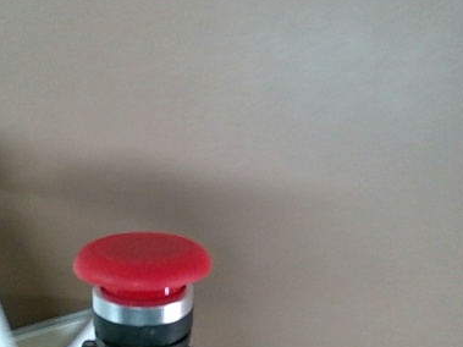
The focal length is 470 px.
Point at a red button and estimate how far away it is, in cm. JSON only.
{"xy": [138, 268], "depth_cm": 12.9}
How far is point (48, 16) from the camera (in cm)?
38.7
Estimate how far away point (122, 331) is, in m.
0.131
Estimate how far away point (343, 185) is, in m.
0.384
